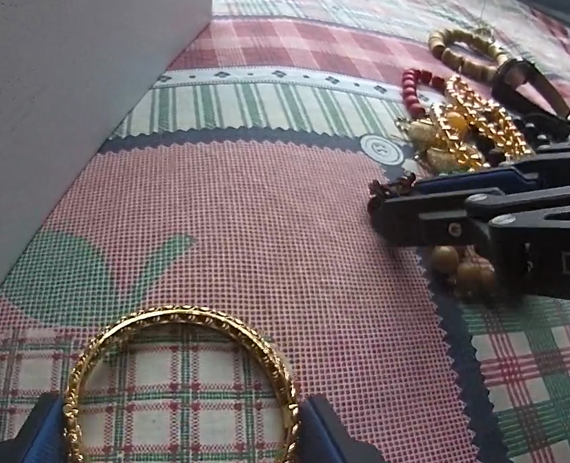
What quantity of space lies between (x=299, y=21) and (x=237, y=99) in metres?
0.146

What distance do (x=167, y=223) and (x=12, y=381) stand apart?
0.260ft

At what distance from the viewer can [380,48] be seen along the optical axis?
0.311m

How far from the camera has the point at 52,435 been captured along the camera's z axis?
85 mm

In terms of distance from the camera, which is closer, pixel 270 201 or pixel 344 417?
pixel 344 417

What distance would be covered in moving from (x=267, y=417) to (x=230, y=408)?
0.036 ft

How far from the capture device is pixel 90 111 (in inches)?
6.26

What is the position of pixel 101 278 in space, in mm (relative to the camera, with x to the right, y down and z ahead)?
(-61, 15, 133)

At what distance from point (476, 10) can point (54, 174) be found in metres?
0.616

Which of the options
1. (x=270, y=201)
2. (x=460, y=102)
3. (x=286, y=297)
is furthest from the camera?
(x=460, y=102)

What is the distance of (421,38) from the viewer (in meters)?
0.354

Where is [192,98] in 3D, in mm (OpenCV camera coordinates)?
(-46, -71, 215)

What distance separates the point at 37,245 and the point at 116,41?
97mm

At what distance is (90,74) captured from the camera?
0.151 metres

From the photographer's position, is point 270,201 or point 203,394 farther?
point 270,201

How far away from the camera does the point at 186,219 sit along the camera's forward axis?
157mm

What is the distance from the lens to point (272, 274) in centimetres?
14.7

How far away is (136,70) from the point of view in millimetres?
194

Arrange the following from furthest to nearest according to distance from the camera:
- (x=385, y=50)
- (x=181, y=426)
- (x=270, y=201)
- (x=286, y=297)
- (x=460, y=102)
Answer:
1. (x=385, y=50)
2. (x=460, y=102)
3. (x=270, y=201)
4. (x=286, y=297)
5. (x=181, y=426)

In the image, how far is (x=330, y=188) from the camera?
0.606 feet

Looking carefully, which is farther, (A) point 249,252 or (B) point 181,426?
(A) point 249,252

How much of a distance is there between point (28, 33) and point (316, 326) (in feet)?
0.434

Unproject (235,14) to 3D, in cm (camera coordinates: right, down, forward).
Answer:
(-3.0, -17.4, 31.0)
